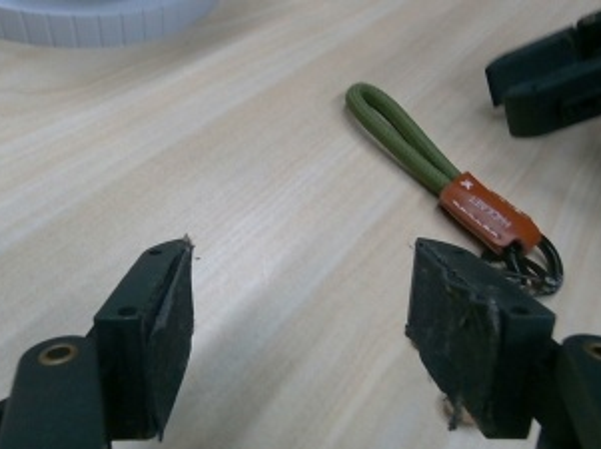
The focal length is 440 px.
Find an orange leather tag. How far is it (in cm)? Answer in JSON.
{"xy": [502, 224], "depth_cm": 16.6}
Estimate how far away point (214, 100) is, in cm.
19.3
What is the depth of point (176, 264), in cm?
8.2
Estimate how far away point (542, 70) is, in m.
0.207
